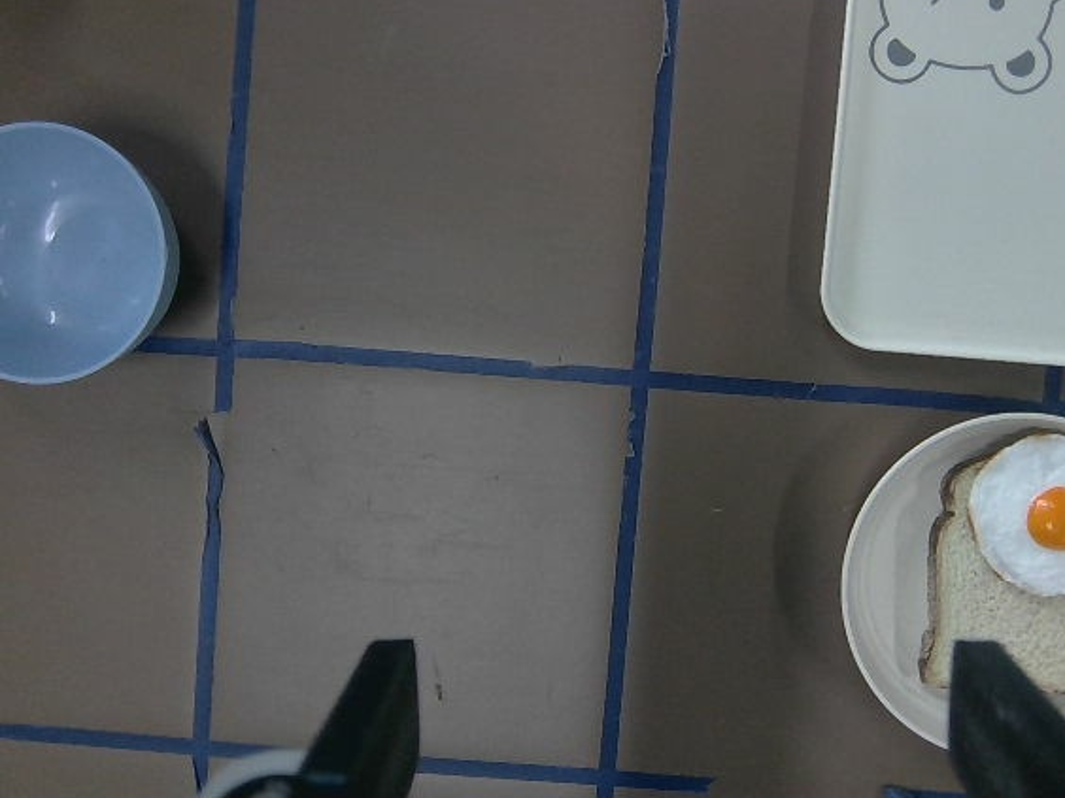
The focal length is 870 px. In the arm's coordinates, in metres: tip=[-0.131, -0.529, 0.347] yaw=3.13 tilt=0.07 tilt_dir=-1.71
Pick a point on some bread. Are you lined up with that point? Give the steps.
Bread: pixel (1060, 638)
Where the gripper would land: (626, 426)
Error right in the picture ~ 0.243 m
Error up in the picture ~ -0.121 m
Picture right, in the arm's axes = (cos(yaw), sin(yaw)) = (cos(3.13), sin(3.13)) = (-1.000, 0.012)
Picture up, in the arm's axes = (-sin(yaw), cos(yaw)) = (-0.012, -1.000)
Move = error right * picture right + error up * picture up = 0.243 * (-1.000, 0.012) + (-0.121) * (-0.012, -1.000) = (-0.242, 0.124) m
Goal = tip + move = (-0.131, -0.529) + (-0.242, 0.124) = (-0.373, -0.405) m
Length of the move = sqrt((-0.242)**2 + 0.124**2) = 0.272 m
Lined up (within 0.02 m)? 0.272 >= 0.02, so no
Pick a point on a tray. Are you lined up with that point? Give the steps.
Tray: pixel (1016, 214)
Where the gripper would land: (626, 426)
Error right in the picture ~ 0.226 m
Error up in the picture ~ 0.121 m
Picture right, in the arm's axes = (cos(yaw), sin(yaw)) = (cos(3.13), sin(3.13)) = (-1.000, 0.012)
Picture up, in the arm's axes = (-sin(yaw), cos(yaw)) = (-0.012, -1.000)
Move = error right * picture right + error up * picture up = 0.226 * (-1.000, 0.012) + 0.121 * (-0.012, -1.000) = (-0.227, -0.118) m
Goal = tip + move = (-0.131, -0.529) + (-0.227, -0.118) = (-0.358, -0.647) m
Length of the move = sqrt((-0.227)**2 + (-0.118)**2) = 0.256 m
Lined up (within 0.02 m)? 0.256 >= 0.02, so no
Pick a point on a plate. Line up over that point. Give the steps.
Plate: pixel (882, 589)
Where the gripper would land: (626, 426)
Error right in the picture ~ 0.147 m
Error up in the picture ~ -0.095 m
Picture right, in the arm's axes = (cos(yaw), sin(yaw)) = (cos(3.13), sin(3.13)) = (-1.000, 0.012)
Picture up, in the arm's axes = (-sin(yaw), cos(yaw)) = (-0.012, -1.000)
Move = error right * picture right + error up * picture up = 0.147 * (-1.000, 0.012) + (-0.095) * (-0.012, -1.000) = (-0.146, 0.097) m
Goal = tip + move = (-0.131, -0.529) + (-0.146, 0.097) = (-0.277, -0.432) m
Length of the move = sqrt((-0.146)**2 + 0.097**2) = 0.175 m
Lined up to begin with (within 0.02 m)? 0.175 >= 0.02, so no
